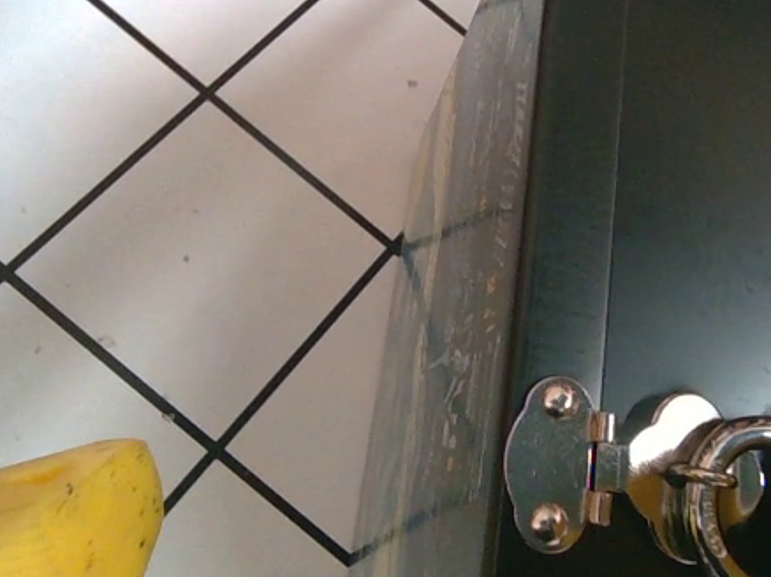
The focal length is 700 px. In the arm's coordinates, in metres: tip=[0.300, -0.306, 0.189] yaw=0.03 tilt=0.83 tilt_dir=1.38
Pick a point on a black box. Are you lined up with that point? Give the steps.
Black box: pixel (768, 150)
Going straight down, the gripper lands at: (492, 477)
Gap right in the image: about 0.051 m
Gap up in the image: about 0.055 m
Image right, in the arm's axes = (cos(yaw), sin(yaw)) = (cos(0.03), sin(0.03)) = (1.000, 0.030)
Image up, in the arm's axes = (-sin(yaw), cos(yaw)) = (-0.030, 1.000)
Move = gap right * image right + gap up * image up = 0.051 * (1.000, 0.030) + 0.055 * (-0.030, 1.000) = (0.049, 0.057) m
Goal = tip + move = (0.300, -0.306) + (0.049, 0.057) = (0.349, -0.249) m
Distance to move = sqrt(0.049^2 + 0.057^2) = 0.075 m
Lined up (within 0.02 m)? 0.075 >= 0.02, so no
